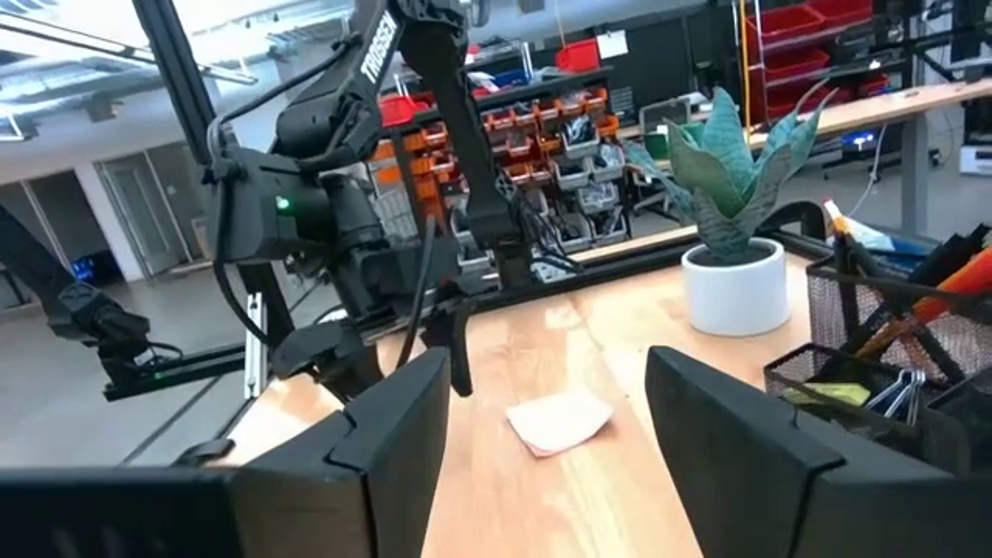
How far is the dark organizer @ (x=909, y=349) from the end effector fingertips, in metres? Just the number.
0.344
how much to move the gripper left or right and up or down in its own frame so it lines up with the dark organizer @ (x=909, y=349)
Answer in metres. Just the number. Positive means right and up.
(0.262, -0.102)
